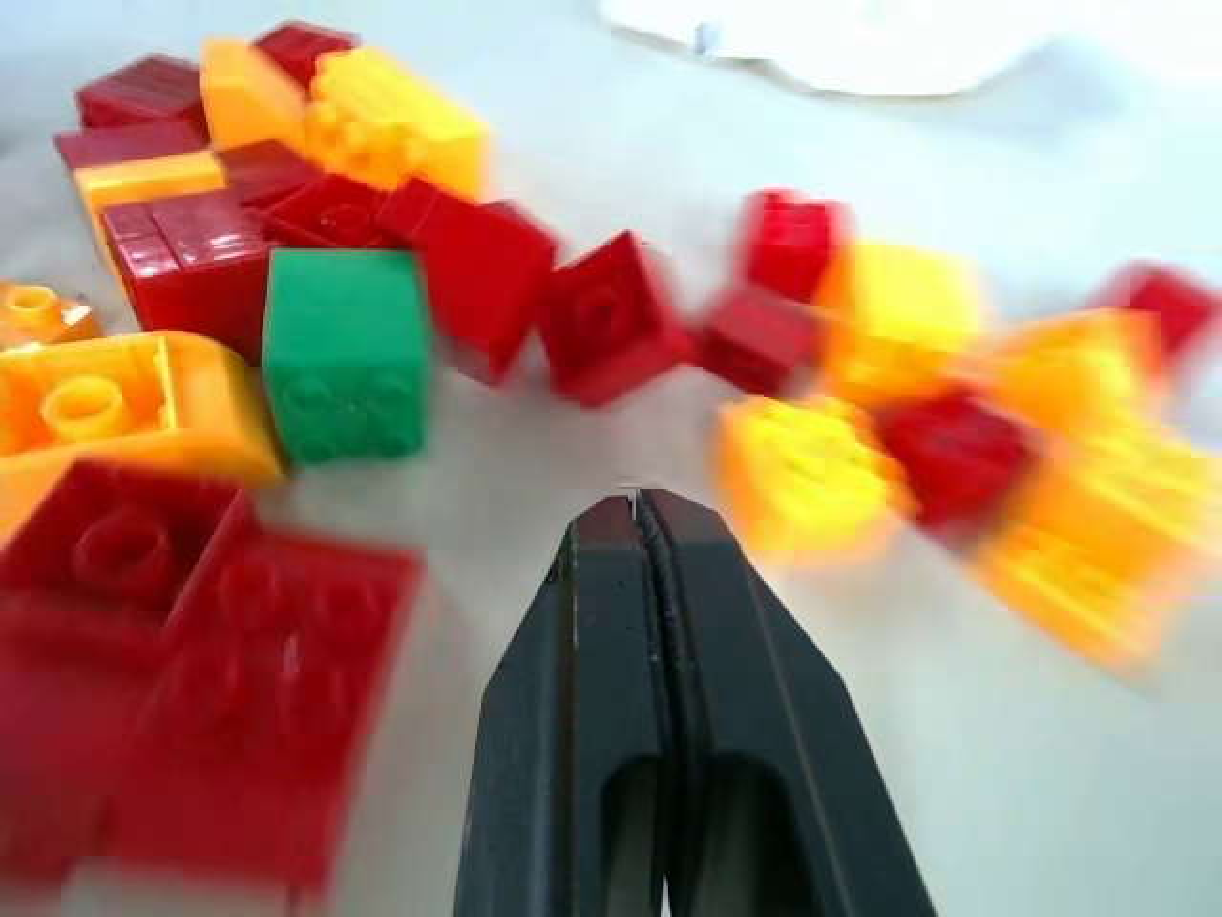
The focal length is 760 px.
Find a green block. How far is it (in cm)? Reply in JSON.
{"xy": [346, 325], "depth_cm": 15.7}
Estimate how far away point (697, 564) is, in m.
0.074
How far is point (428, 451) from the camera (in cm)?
18.1
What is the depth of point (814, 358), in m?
0.205
